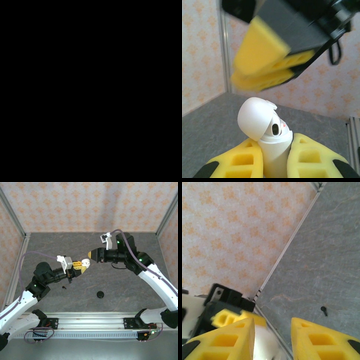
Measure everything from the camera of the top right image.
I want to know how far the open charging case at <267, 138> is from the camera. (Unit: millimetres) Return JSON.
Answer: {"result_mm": 75}
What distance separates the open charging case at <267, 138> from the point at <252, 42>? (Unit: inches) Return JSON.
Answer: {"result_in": 2.5}
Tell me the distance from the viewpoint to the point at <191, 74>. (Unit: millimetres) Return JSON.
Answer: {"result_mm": 702}
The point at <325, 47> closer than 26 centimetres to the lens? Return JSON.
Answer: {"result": true}
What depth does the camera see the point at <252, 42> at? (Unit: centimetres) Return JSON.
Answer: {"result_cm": 10.0}
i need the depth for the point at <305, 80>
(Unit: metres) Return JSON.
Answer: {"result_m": 0.748}
